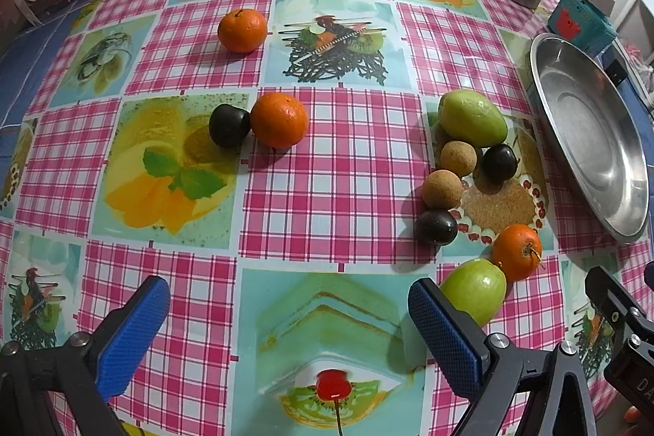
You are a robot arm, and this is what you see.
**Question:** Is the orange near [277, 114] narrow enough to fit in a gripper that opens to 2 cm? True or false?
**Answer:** false

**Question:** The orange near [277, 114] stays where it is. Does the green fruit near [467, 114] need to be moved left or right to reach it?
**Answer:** left

